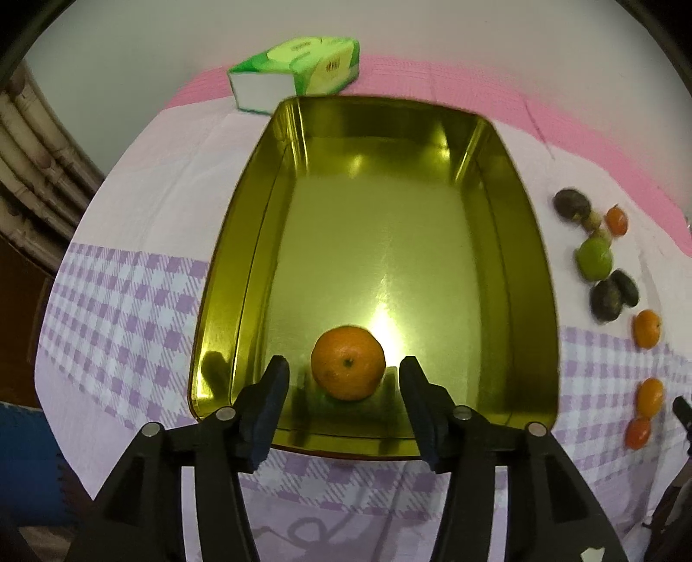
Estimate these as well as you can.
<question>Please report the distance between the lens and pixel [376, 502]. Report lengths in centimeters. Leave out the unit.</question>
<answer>11.9</answer>
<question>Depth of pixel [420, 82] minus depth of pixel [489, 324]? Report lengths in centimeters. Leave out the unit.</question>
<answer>11.0</answer>
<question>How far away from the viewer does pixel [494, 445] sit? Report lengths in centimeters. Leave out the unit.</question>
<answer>6.3</answer>
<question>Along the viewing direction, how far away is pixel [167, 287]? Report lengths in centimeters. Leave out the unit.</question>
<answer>16.6</answer>
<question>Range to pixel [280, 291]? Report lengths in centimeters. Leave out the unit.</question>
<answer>16.4</answer>
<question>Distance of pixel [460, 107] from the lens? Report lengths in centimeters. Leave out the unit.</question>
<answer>24.3</answer>
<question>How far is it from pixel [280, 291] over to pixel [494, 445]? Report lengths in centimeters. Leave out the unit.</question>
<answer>14.1</answer>
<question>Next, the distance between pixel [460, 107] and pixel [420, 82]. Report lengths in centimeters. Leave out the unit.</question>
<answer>7.3</answer>
